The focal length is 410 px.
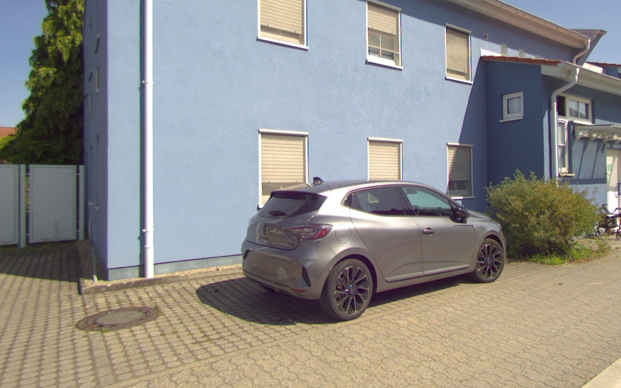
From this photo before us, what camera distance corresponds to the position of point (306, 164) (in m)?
7.37

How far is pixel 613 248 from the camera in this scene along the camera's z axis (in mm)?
7923

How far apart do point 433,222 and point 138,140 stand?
424cm

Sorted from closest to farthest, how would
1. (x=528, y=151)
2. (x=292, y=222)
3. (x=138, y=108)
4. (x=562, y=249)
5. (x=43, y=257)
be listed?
(x=292, y=222), (x=138, y=108), (x=562, y=249), (x=43, y=257), (x=528, y=151)

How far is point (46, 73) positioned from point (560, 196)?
1481 cm

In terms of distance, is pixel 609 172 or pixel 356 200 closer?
pixel 356 200

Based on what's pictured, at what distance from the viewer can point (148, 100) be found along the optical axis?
5.91 metres

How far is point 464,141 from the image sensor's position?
31.3 feet

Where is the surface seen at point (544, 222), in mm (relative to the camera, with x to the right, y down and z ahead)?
(4196, 507, 7046)

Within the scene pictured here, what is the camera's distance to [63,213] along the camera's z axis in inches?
409

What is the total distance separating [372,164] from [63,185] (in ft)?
25.0

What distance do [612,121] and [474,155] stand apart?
4287 mm

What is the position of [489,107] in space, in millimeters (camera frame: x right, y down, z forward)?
(4559, -2126, 9956)

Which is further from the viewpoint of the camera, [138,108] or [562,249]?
[562,249]

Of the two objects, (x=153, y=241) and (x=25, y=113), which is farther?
(x=25, y=113)

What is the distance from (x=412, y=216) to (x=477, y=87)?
252 inches

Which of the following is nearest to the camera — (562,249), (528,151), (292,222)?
(292,222)

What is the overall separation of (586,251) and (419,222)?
4.63 meters

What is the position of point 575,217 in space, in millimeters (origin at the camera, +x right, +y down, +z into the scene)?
(4770, 413, 7014)

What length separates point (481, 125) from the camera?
389 inches

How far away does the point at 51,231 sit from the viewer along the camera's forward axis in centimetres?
1028

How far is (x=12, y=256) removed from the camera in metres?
8.44

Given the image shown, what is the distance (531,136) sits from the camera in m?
9.13
